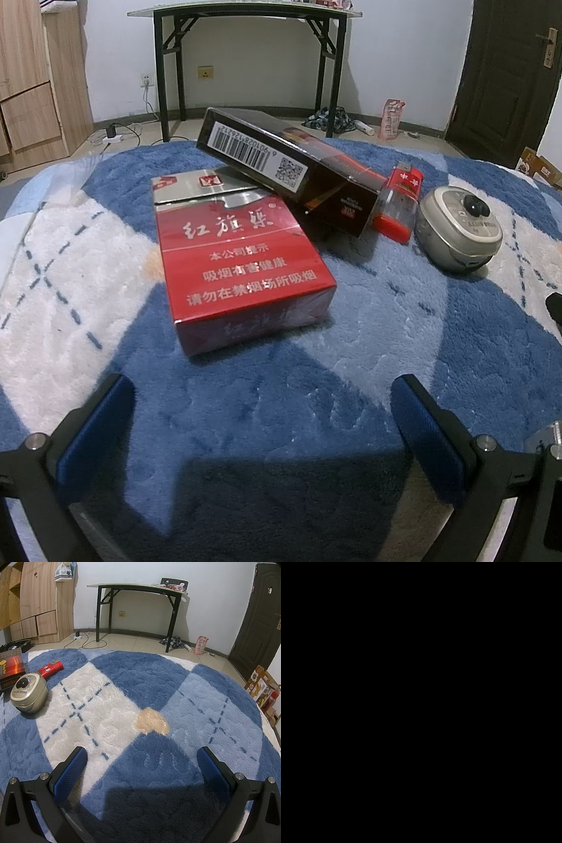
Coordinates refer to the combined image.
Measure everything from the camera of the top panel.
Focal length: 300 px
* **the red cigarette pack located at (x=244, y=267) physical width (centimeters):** 5.6
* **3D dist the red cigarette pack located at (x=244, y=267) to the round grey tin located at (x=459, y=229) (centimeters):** 10.7
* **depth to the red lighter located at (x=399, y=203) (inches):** 6.3
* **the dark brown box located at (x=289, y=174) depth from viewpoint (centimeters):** 12.6
